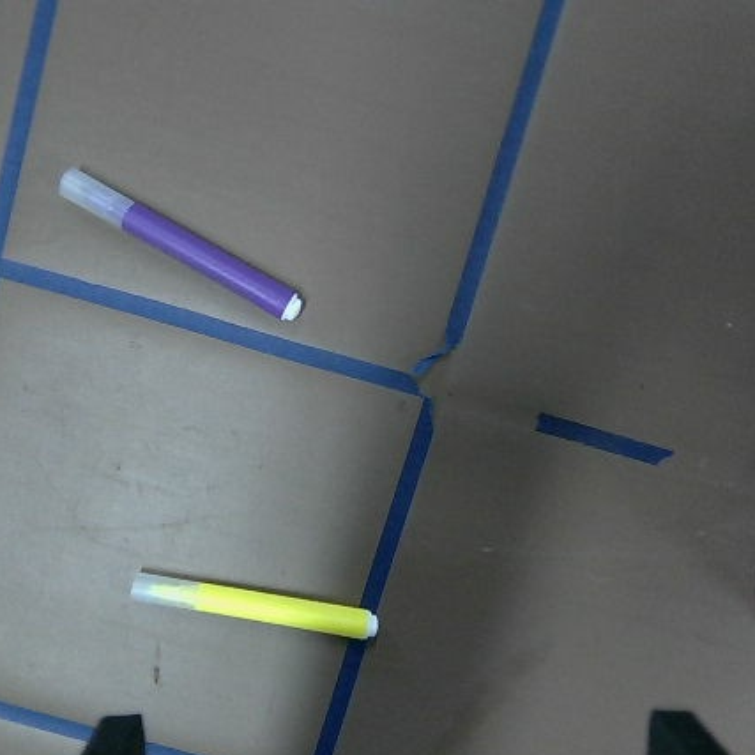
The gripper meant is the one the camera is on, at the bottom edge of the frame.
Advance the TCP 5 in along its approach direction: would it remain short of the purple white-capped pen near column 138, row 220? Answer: yep
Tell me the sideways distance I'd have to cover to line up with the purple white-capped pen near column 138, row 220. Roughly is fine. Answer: left 11 cm
